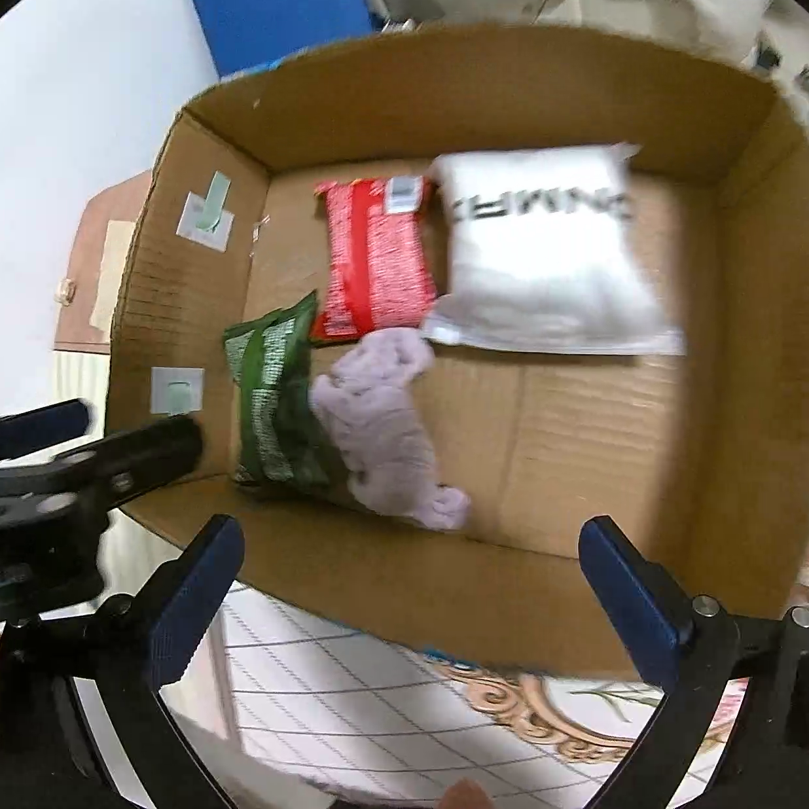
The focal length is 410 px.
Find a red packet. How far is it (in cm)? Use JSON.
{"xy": [377, 260], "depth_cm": 20.1}
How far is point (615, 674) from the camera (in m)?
0.10
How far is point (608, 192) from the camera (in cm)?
14.4
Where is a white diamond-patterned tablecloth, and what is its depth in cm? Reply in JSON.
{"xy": [361, 685], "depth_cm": 25.4}
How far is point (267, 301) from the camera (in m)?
0.26
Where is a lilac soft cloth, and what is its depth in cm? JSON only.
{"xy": [381, 430], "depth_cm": 19.5}
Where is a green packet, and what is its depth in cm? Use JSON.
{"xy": [276, 404], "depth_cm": 20.5}
